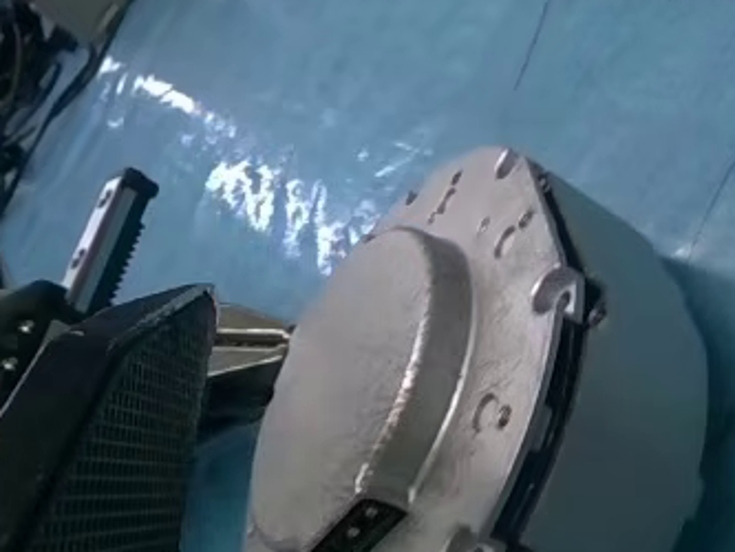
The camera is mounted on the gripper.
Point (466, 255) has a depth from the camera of 0.125 metres.
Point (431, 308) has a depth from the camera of 0.125 metres.
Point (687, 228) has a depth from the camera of 0.160 metres.
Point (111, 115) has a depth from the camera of 0.583 metres.
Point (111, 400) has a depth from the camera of 0.075 metres.
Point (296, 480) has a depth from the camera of 0.140 metres.
